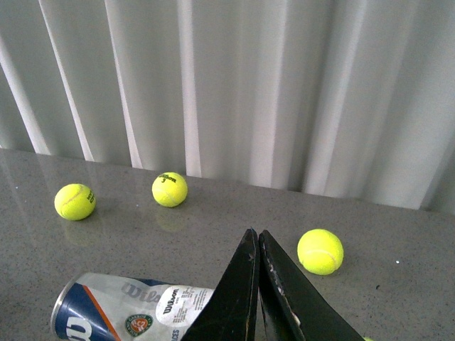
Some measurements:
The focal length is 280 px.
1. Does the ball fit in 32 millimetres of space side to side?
Nope
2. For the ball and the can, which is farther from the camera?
The ball
